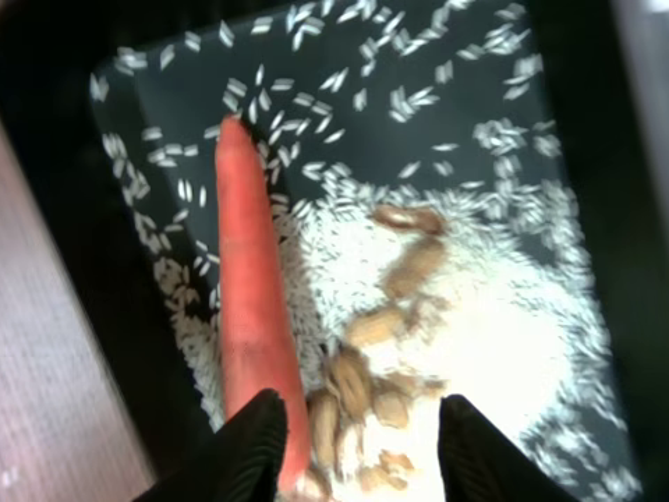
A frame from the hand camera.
The additional distance from the camera to pixel 535,366, beyond the small orange carrot seen at 252,279, is 31 mm.
In this image, the depth of the black tray seen at 41,154 is roughly 161 mm.
The camera sees pixel 319,140 at a depth of 172 mm.
In camera coordinates, pixel 80,388 has a depth of 179 mm.
